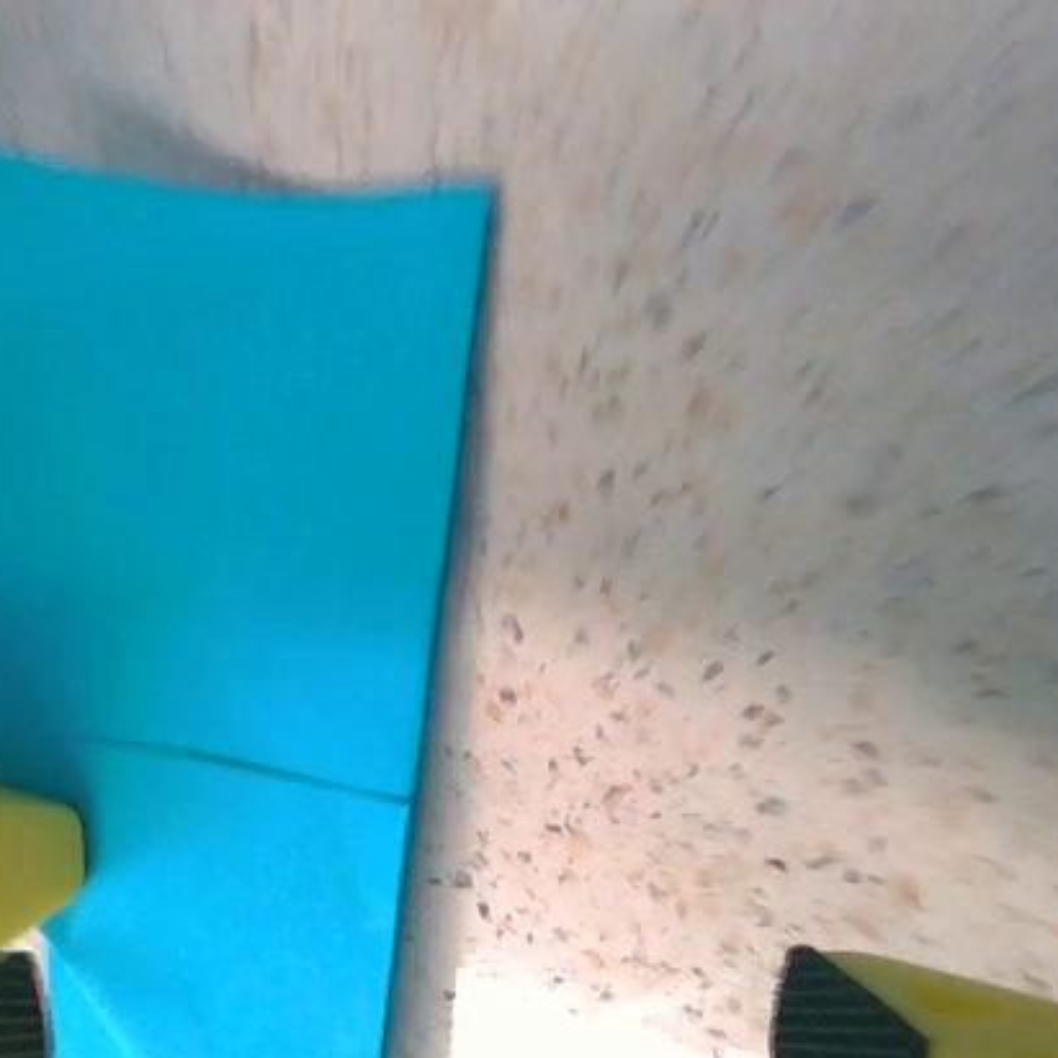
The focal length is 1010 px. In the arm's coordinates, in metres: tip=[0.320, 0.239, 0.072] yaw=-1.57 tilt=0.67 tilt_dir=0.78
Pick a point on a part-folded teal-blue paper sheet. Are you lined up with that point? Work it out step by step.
Part-folded teal-blue paper sheet: at (163, 567)
Going straight down, the gripper lands at: (628, 852)
Gap right in the picture ~ -0.076 m
Gap up in the picture ~ 0.045 m
Picture right, in the arm's axes = (cos(yaw), sin(yaw)) = (cos(-1.57), sin(-1.57)) = (0.001, -1.000)
Picture up, in the arm's axes = (-sin(yaw), cos(yaw)) = (1.000, 0.001)
Move = gap right * picture right + gap up * picture up = -0.076 * (0.001, -1.000) + 0.045 * (1.000, 0.001) = (0.045, 0.076) m
New position = tip + move = (0.320, 0.239) + (0.045, 0.076) = (0.365, 0.315) m
Length of the move = sqrt(0.045**2 + 0.076**2) = 0.088 m
Lined up (within 0.02 m)? 0.088 >= 0.02, so no
